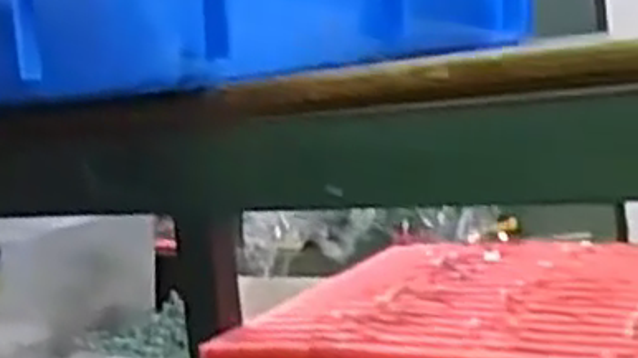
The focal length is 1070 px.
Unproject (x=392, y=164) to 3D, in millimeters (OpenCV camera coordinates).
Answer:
(46, -10, 679)

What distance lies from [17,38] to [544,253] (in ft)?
2.793

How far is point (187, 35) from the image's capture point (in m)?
0.443

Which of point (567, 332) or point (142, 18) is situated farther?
point (567, 332)

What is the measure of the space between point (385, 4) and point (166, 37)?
15.8 cm

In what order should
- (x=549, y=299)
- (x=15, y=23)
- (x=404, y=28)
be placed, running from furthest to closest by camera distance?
(x=549, y=299)
(x=404, y=28)
(x=15, y=23)

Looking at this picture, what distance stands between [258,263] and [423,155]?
1.836m

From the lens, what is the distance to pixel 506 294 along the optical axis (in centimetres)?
100.4

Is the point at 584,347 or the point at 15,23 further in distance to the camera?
the point at 584,347

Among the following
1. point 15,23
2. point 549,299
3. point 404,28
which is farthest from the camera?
point 549,299

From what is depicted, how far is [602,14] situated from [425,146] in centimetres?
172.6

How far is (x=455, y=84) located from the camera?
40.6 centimetres

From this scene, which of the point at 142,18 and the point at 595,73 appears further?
the point at 142,18

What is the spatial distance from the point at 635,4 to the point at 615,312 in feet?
4.862

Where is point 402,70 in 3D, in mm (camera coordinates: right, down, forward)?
(32, -42, 411)

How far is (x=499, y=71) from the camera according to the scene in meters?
0.399

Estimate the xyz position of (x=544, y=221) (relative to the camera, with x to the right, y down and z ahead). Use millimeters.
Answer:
(518, 98, 2532)

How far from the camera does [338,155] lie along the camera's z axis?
2.200 ft

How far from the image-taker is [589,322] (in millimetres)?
896

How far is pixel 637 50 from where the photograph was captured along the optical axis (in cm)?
37.7

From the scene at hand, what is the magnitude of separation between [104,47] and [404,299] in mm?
639

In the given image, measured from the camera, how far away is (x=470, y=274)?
1098mm

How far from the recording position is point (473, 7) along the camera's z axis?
2.164 feet
